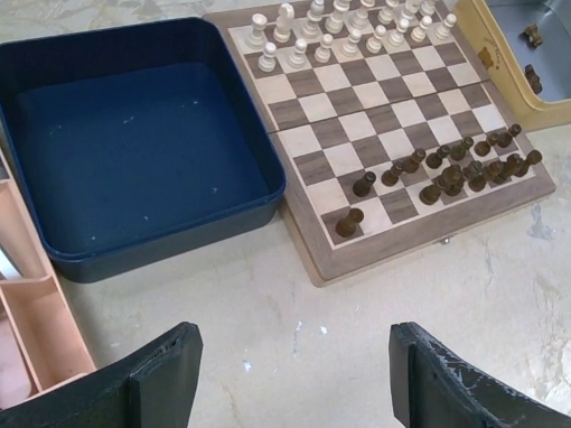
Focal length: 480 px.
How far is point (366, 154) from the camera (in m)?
0.457
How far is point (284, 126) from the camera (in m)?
0.442
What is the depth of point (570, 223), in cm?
53.4
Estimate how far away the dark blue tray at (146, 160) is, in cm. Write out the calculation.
Physical size ≈ 19.4 cm
Edges: (102, 30), (175, 253)
Size in the image = √((175 − 102)² + (253 − 30)²) = 235 px
Distance from the camera = focal length × physical size ÷ size in the image = 480 × 19.4 ÷ 235 = 39.6 cm
